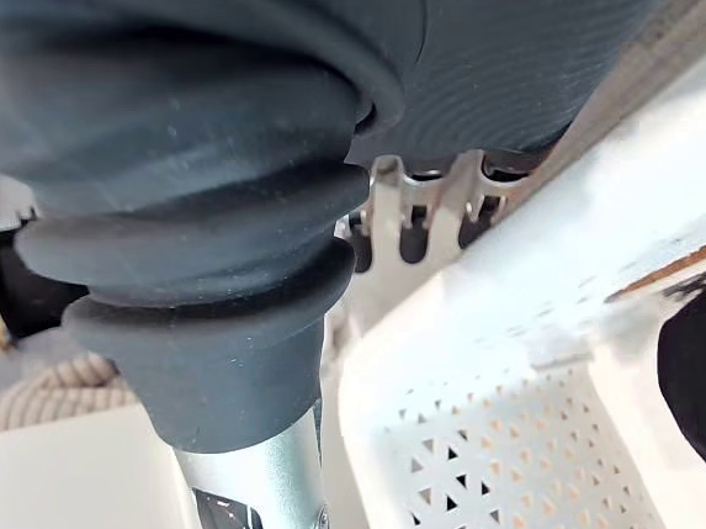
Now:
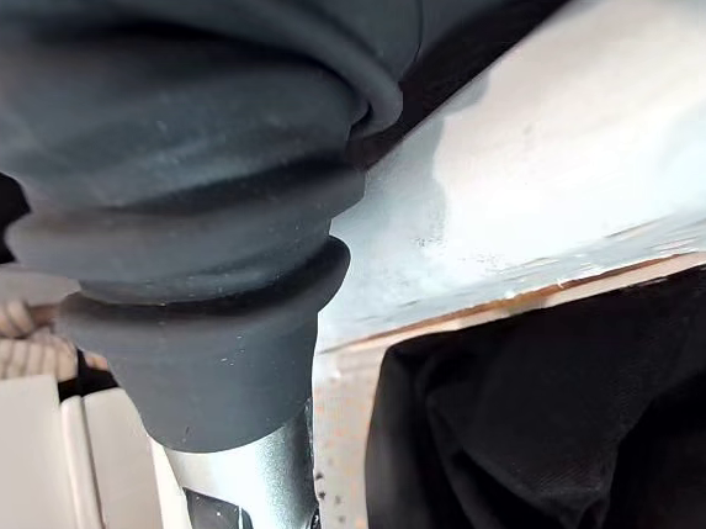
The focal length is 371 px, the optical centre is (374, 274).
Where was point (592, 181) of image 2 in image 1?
out of view
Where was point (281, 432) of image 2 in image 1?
on the gripper
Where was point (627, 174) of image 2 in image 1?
out of view
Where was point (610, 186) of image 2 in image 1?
out of view
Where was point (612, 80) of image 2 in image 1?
out of view
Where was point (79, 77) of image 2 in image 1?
on the gripper
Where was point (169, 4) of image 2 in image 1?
on the gripper
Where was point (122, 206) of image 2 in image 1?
on the gripper
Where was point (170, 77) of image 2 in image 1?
on the gripper
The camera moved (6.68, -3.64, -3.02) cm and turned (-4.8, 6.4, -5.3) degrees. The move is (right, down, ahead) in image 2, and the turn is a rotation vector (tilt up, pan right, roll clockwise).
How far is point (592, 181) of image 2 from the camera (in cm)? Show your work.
Same point in image 1: out of view, so can't triangulate
Estimated depth ≈ 6.3 cm
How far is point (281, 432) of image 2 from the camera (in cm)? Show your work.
Same point in image 1: it moves with the camera, so can't triangulate
Estimated depth ≈ 7.9 cm
